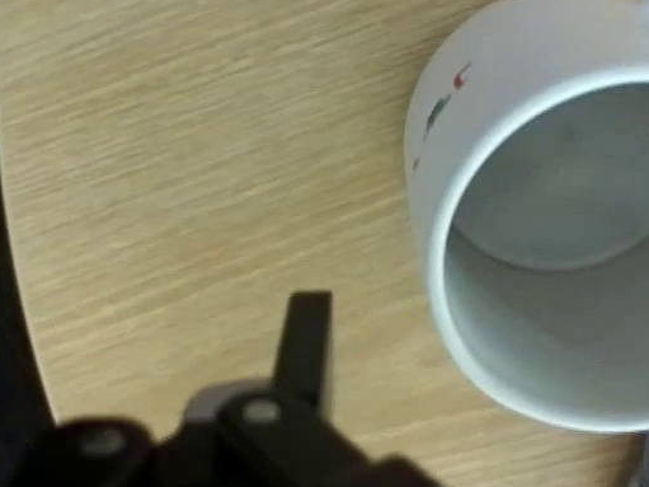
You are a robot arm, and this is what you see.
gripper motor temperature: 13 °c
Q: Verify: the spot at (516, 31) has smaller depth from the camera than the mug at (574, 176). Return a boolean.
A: True
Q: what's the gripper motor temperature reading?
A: 13 °c
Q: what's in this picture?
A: a white mug with a small coloured design sits on a light wood surface, with part of a black gripper at the bottom.
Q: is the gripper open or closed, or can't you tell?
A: can't tell for sure
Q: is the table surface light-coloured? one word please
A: yes
